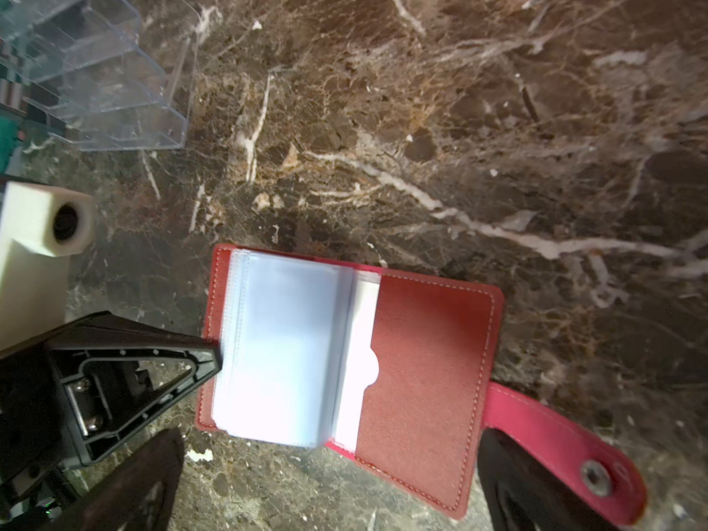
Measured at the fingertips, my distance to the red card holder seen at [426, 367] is 7 cm.
